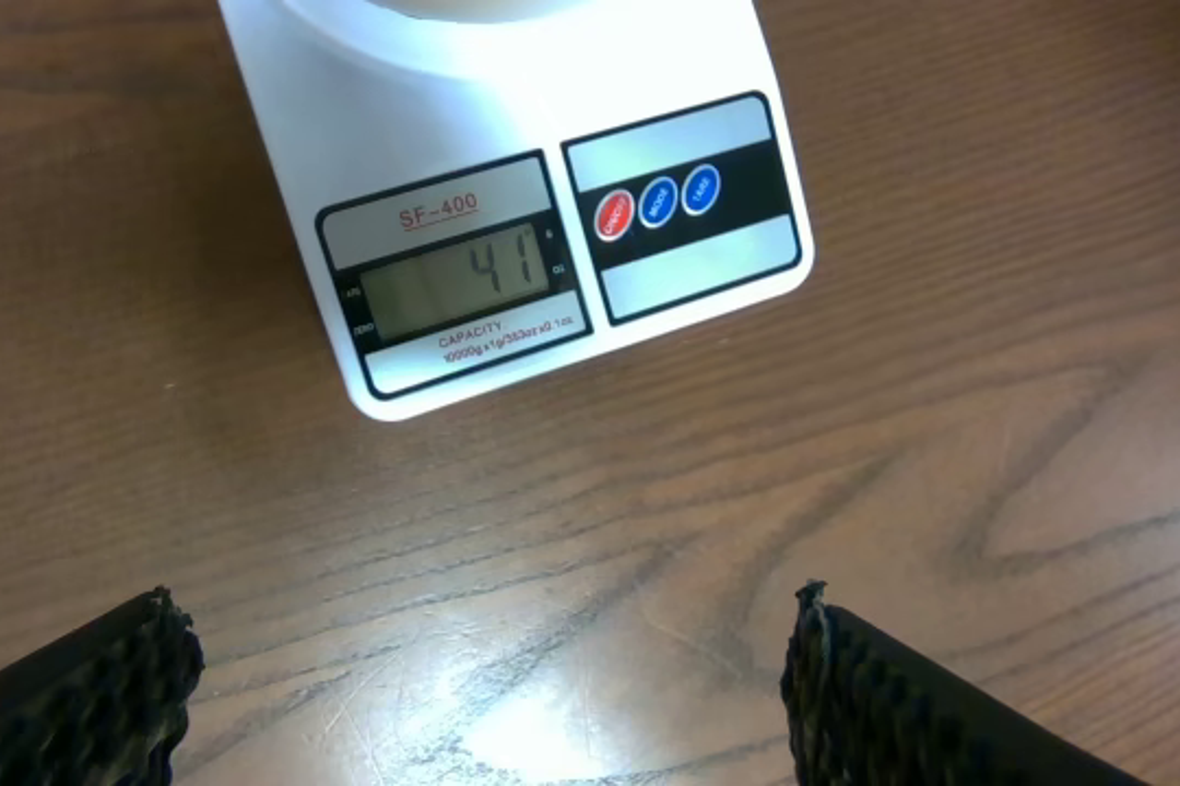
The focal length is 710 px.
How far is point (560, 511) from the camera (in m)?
0.223
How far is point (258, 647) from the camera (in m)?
0.207
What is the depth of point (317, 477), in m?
0.211
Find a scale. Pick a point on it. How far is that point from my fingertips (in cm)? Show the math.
Where the fingertips would meet: at (490, 645), depth: about 9.5 cm
Scale: at (538, 167), depth: about 20.4 cm
Forward = object depth - fingertip depth = 20.4 - 9.5 = 10.9 cm
Right of the fingertips: about 1.3 cm
Down from the fingertips: about -9.9 cm
Straight-line distance = sqrt(forward^2 + right^2 + down^2) = sqrt(10.9^2 + 1.3^2 + (-9.9)^2) = 14.8 cm
